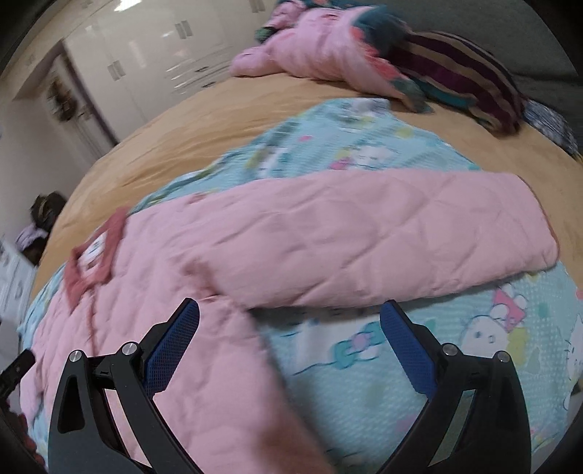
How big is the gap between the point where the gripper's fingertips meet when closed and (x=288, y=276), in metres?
0.019

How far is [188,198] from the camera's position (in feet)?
0.866

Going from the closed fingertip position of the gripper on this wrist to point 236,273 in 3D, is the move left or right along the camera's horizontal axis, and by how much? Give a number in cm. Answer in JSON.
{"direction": "left", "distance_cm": 3.9}

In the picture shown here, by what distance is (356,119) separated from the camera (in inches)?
13.04

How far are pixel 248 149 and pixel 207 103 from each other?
68.1 centimetres

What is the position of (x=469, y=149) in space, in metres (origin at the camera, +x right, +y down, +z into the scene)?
(0.327, -0.164, 0.284)

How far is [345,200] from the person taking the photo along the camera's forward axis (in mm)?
175

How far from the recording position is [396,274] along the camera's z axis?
0.136m

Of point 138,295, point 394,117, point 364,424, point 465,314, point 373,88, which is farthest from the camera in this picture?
point 373,88

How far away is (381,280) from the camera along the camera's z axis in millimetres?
136

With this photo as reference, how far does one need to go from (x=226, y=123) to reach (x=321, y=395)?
0.584 metres

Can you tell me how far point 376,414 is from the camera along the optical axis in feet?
0.348

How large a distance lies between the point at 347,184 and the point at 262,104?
1.605ft

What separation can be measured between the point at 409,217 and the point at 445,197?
51mm

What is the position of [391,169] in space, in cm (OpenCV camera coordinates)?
(10.1, -7.0, 20.0)

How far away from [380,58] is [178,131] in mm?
644

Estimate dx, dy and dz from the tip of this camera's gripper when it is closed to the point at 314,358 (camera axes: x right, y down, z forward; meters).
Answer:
(0.016, 0.049, 0.014)

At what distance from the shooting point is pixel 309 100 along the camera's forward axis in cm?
45.8

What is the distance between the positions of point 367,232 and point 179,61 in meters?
2.560

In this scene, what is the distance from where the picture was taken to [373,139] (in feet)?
0.934

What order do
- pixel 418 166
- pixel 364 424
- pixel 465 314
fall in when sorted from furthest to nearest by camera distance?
pixel 418 166
pixel 465 314
pixel 364 424

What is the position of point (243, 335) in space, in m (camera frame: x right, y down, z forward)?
(-0.034, 0.071, 0.150)

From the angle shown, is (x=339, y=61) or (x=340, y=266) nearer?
(x=340, y=266)

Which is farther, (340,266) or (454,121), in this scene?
(454,121)

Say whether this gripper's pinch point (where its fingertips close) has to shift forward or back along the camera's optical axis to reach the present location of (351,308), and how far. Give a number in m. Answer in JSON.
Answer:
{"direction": "forward", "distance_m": 0.030}

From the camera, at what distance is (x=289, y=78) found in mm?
696

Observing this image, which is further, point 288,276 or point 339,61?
point 339,61
